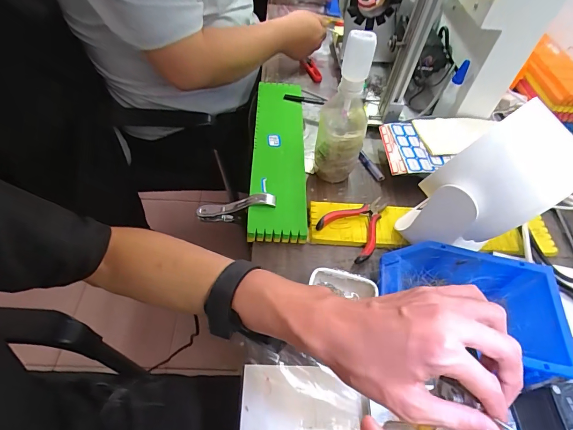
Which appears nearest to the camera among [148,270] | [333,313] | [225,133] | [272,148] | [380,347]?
[380,347]

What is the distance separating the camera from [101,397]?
458 millimetres

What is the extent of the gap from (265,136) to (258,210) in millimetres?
147

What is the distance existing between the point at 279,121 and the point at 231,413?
1.456 ft

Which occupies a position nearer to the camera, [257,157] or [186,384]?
[186,384]

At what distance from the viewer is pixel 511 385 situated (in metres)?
0.235

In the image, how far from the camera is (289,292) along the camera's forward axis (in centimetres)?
27.5

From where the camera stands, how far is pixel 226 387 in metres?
0.492

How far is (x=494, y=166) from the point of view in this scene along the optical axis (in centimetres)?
33.7

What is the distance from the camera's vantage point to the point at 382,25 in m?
0.659

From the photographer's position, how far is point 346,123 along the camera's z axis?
51.9 centimetres

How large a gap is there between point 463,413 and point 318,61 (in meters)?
0.733

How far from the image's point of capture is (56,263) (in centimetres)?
30.6

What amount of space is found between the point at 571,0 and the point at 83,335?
34.82 inches

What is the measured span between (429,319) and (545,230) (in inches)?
15.72

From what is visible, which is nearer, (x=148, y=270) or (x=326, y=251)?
(x=148, y=270)

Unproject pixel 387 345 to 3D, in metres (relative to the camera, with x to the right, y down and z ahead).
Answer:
(0.067, 0.086, 0.233)

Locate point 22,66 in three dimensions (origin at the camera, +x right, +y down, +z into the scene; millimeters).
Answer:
(-515, -289, 686)

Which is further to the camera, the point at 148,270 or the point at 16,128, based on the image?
the point at 16,128

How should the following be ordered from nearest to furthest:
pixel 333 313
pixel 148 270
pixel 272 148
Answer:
1. pixel 333 313
2. pixel 148 270
3. pixel 272 148

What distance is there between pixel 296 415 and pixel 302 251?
0.637ft

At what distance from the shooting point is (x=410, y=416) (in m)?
0.226

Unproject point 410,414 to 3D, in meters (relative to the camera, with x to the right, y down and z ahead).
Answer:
(0.080, 0.128, 0.226)
